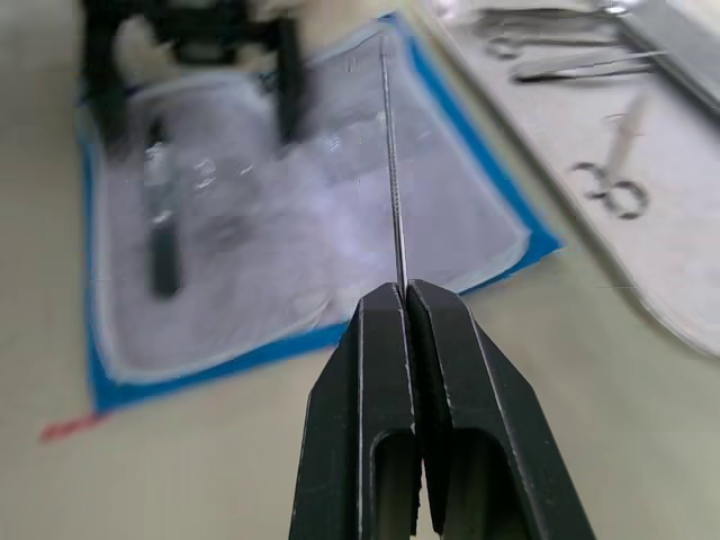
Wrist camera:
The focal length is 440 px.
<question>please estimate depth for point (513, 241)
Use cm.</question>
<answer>Around 19.6 cm</answer>
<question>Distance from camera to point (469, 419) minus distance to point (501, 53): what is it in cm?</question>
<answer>Around -20.8 cm</answer>
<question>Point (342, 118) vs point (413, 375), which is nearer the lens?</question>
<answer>Point (413, 375)</answer>
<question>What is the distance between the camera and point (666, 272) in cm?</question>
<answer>Around 19.4 cm</answer>
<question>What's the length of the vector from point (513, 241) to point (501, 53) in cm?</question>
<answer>Around 13.8 cm</answer>
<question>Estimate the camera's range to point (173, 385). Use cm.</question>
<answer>Around 15.5 cm</answer>
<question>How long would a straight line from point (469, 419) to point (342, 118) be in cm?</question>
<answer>Around 19.9 cm</answer>
